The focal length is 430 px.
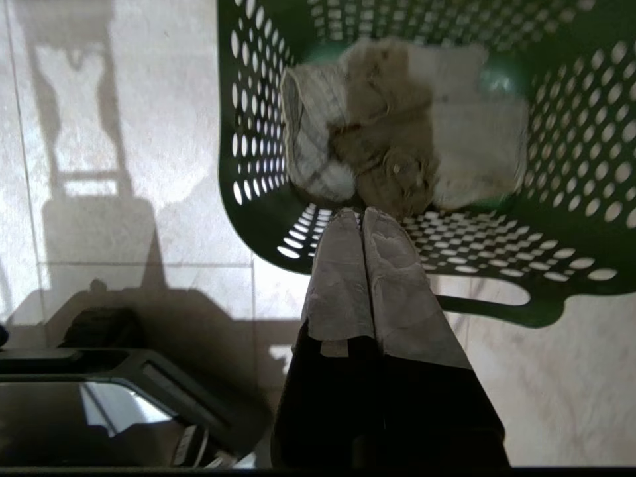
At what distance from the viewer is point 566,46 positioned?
0.480 metres

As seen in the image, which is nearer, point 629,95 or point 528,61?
point 629,95

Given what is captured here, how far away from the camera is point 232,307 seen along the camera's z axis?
661 mm

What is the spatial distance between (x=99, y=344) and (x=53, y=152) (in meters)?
0.293

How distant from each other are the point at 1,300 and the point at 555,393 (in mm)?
876

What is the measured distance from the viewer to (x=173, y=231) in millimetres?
643

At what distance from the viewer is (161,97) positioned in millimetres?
609

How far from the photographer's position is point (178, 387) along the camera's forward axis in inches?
19.20

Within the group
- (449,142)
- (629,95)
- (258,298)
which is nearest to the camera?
(629,95)

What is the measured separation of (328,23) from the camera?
0.499 metres

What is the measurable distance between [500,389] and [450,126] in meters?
0.415

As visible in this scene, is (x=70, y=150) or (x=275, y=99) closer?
(x=275, y=99)

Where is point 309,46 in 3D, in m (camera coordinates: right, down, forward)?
(-0.012, -0.241, 0.542)

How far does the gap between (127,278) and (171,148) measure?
0.688 feet

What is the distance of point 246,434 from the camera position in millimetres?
528

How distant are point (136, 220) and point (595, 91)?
612mm

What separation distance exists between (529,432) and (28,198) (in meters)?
0.850

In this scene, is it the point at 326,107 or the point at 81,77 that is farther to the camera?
the point at 81,77

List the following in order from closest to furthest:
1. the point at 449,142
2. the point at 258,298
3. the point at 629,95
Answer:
the point at 629,95 < the point at 449,142 < the point at 258,298

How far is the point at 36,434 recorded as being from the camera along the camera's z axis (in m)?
0.429

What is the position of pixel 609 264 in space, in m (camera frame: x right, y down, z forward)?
(0.259, 0.023, 0.380)

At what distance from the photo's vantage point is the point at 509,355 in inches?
26.04

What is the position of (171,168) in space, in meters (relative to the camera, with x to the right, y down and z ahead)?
(-0.213, -0.101, 0.626)
